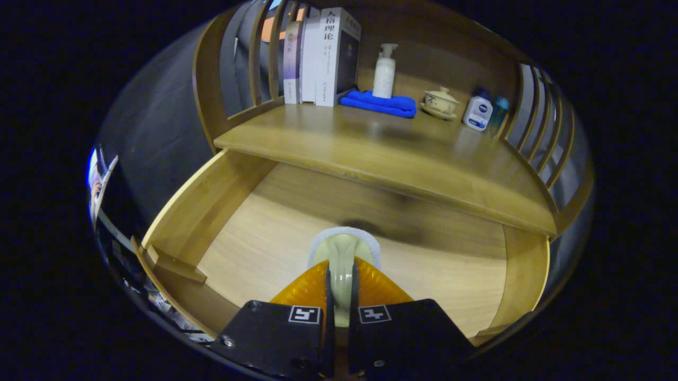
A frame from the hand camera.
the wooden drawer @ x=249, y=238 camera distance = 215 millimeters
distance the folded blue towel @ x=378, y=103 to the saucer @ x=446, y=116 = 160 millimeters
farther target (pixel x=333, y=171, the folded blue towel @ x=378, y=103) = the folded blue towel @ x=378, y=103
3D distance between the wooden drawer @ x=249, y=238 and the white pump bottle @ x=384, y=71 = 450 millimeters
